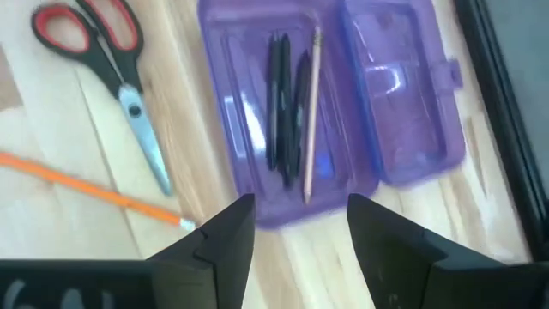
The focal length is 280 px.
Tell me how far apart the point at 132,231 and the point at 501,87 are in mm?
461

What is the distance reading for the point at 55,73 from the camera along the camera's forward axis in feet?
0.756

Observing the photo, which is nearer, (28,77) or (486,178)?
(28,77)

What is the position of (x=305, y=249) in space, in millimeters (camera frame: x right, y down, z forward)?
(31, 95, 284)

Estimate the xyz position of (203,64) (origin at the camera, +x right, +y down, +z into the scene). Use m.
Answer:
(-0.069, -0.088, 0.266)

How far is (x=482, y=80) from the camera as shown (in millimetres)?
364

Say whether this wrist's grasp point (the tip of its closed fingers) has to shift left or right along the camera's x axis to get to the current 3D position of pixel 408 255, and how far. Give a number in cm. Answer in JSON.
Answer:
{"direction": "right", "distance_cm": 2.1}

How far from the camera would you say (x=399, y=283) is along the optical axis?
70 millimetres

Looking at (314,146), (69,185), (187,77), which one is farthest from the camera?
(314,146)

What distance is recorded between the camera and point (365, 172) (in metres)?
0.283

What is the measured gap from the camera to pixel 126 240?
237 millimetres

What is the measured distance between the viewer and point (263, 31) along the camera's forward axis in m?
0.284

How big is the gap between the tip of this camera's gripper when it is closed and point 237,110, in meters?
0.179

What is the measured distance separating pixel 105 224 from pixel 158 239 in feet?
0.148

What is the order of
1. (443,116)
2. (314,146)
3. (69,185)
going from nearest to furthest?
1. (69,185)
2. (314,146)
3. (443,116)

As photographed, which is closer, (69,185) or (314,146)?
(69,185)

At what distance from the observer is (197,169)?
0.258 m

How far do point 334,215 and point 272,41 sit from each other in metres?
0.192

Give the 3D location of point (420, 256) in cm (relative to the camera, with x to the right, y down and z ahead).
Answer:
(3.2, 2.2, 6.1)

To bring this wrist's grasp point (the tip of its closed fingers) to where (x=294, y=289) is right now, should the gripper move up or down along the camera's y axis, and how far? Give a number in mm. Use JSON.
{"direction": "down", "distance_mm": 115}

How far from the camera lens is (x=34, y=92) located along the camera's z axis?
0.739 feet

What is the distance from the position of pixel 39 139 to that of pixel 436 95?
0.414 m

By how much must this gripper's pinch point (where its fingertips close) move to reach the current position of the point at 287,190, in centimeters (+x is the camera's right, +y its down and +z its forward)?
(0.2, 1.5, 17.0)

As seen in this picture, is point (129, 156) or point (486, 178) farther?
point (486, 178)

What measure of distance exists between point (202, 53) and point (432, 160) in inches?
11.18

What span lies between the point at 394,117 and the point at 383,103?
0.021m

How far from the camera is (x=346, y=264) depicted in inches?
11.65
